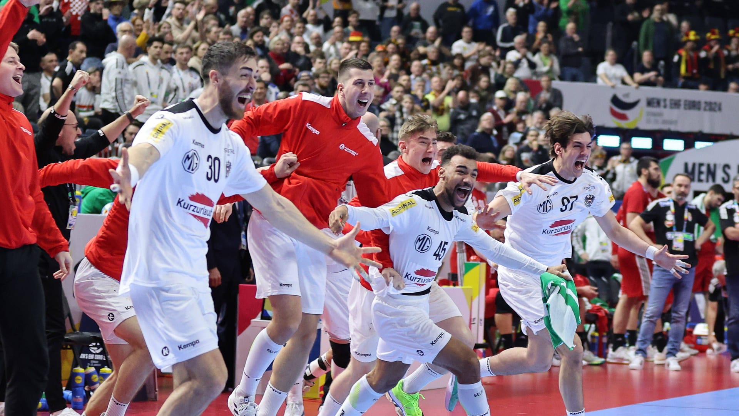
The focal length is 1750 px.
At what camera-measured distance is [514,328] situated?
950 inches

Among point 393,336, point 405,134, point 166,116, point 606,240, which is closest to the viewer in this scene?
point 166,116

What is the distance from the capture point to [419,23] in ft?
131

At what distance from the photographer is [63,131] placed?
534 inches

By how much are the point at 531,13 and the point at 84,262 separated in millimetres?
31474

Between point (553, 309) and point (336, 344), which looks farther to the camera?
point (336, 344)

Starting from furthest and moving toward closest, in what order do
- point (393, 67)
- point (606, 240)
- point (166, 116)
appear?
point (393, 67)
point (606, 240)
point (166, 116)

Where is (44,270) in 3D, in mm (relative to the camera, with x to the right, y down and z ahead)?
(-2545, 487, 13719)

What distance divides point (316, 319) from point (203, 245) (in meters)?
4.03

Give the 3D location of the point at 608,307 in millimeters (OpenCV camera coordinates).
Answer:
(3723, 1551, 27281)

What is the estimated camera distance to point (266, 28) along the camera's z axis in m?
32.2

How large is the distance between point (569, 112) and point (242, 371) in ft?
16.1

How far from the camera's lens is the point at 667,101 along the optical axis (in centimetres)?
3891

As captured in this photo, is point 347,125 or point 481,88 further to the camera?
point 481,88

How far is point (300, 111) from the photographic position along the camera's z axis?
1312 centimetres

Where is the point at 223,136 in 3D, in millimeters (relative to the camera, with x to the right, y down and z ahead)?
(-778, -382, 9352)

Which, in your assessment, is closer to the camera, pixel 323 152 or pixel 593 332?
pixel 323 152

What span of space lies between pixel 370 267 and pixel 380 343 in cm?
90

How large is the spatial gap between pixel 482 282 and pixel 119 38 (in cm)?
692

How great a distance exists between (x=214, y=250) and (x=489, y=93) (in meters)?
17.6

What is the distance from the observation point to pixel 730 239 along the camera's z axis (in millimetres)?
23125

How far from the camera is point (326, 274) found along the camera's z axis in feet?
48.3

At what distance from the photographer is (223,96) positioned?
9.16 metres
